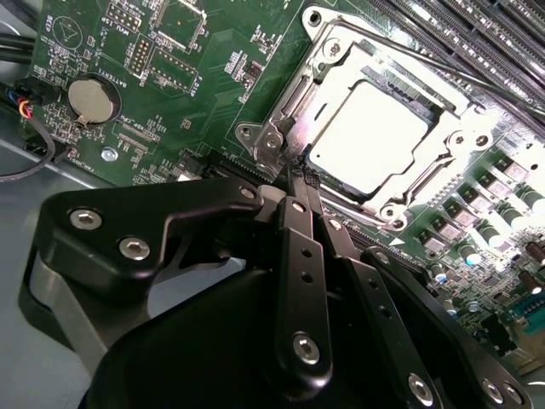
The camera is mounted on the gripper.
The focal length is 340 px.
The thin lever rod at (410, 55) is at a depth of 13.6 cm.
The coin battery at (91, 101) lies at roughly 14.9 cm from the camera.
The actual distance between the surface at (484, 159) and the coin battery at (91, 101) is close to 18.4 cm.
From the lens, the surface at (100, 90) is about 14.6 cm away.
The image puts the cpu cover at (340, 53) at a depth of 13.3 cm.
